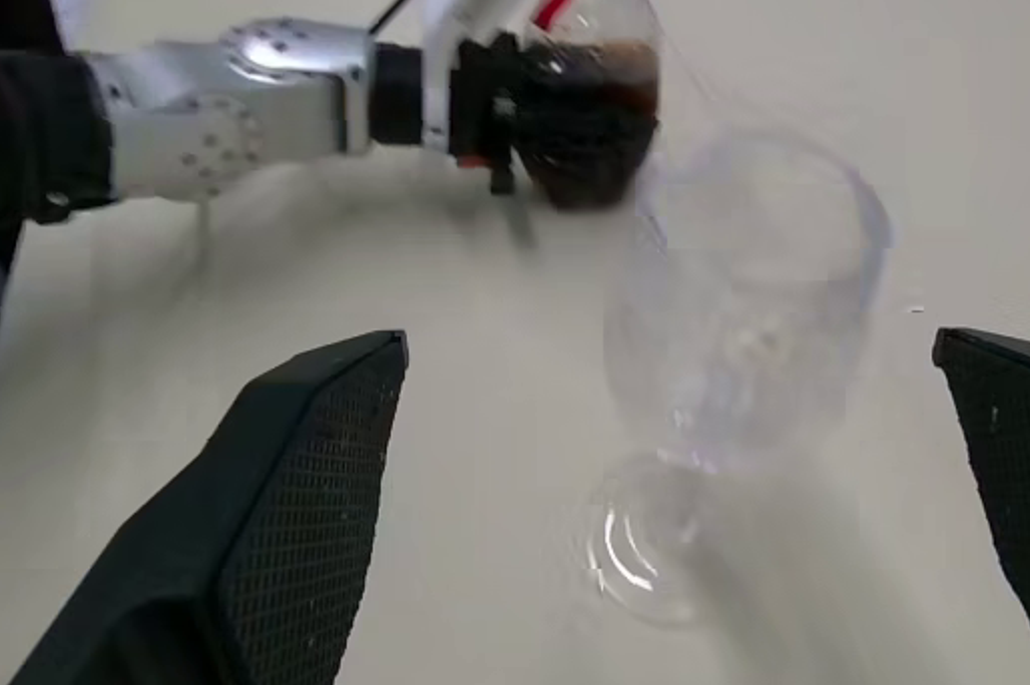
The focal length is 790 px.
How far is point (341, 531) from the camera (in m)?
0.078
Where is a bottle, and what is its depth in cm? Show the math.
Position in the image: (592, 39)
Opposite edges: (525, 54), (657, 58)
Span in pixels = sqrt((657 - 525)^2 + (58 - 54)^2) = 132 px
Physical span ≈ 6.9 cm
Depth = focal length * physical span / span in pixels = 790 * 6.9 / 132 = 41.3 cm
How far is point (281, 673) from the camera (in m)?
0.065
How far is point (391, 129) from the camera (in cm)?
39.2
